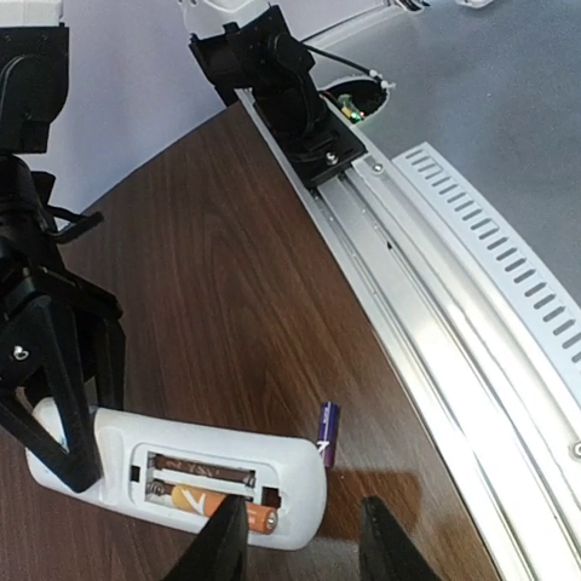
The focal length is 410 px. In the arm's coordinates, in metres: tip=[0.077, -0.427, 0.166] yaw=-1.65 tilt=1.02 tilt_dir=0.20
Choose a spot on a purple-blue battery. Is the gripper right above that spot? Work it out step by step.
Purple-blue battery: pixel (329, 410)
Spot straight below the gripper: (407, 515)
Offset right in the picture ≈ -0.046 m
Offset up in the picture ≈ 0.071 m
Picture right, in the arm's axes = (cos(yaw), sin(yaw)) = (cos(-1.65), sin(-1.65)) = (-0.079, -0.997)
Picture up, in the arm's axes = (-sin(yaw), cos(yaw)) = (0.997, -0.079)
Move = offset right × picture right + offset up × picture up = -0.046 × (-0.079, -0.997) + 0.071 × (0.997, -0.079) = (0.074, 0.040) m
New position = tip + move = (0.077, -0.427) + (0.074, 0.040) = (0.151, -0.387) m
Distance to move = √(0.074² + 0.040²) = 0.084 m
Lined up (within 0.02 m)? 0.084 ≥ 0.02, so no
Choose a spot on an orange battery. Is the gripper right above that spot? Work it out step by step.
Orange battery: pixel (197, 501)
Spot straight below the gripper: (407, 515)
Offset right in the picture ≈ -0.057 m
Offset up in the picture ≈ 0.003 m
Picture right, in the arm's axes = (cos(yaw), sin(yaw)) = (cos(-1.65), sin(-1.65)) = (-0.079, -0.997)
Picture up, in the arm's axes = (-sin(yaw), cos(yaw)) = (0.997, -0.079)
Move = offset right × picture right + offset up × picture up = -0.057 × (-0.079, -0.997) + 0.003 × (0.997, -0.079) = (0.007, 0.057) m
New position = tip + move = (0.077, -0.427) + (0.007, 0.057) = (0.084, -0.370) m
Distance to move = √(0.007² + 0.057²) = 0.057 m
Lined up (within 0.02 m)? 0.057 ≥ 0.02, so no
